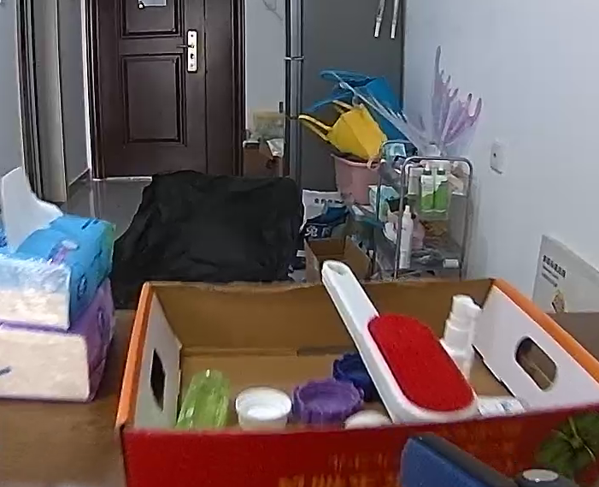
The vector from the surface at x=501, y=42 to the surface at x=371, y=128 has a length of 3 ft.
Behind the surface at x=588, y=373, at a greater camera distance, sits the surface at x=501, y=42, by 5 ft.
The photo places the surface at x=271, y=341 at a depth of 2 ft.
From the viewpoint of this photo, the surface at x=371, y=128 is 9 ft away.
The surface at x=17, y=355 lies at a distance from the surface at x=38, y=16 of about 12 ft.
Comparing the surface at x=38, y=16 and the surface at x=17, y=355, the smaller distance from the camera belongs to the surface at x=17, y=355.
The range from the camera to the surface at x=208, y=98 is 15 ft.
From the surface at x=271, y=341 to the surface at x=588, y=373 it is 1 ft.
